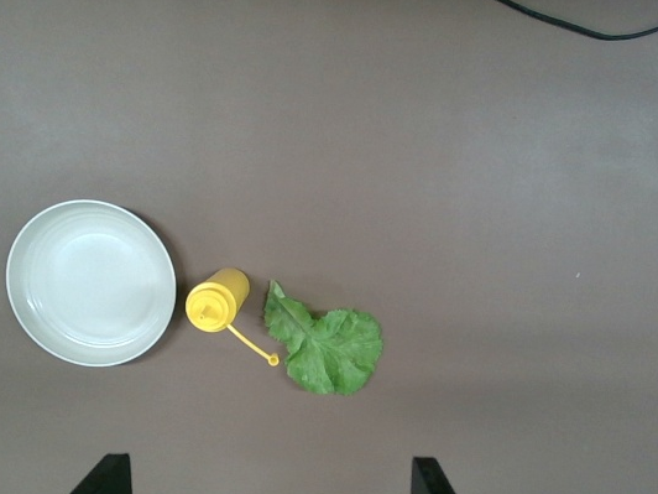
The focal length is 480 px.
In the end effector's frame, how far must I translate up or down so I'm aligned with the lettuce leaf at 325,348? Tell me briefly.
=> It's 5.4 centimetres down in the gripper's frame.
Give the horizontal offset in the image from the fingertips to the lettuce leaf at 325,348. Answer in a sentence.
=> The TCP must translate sideways to align with the lettuce leaf at 325,348, by 3.7 centimetres to the right.
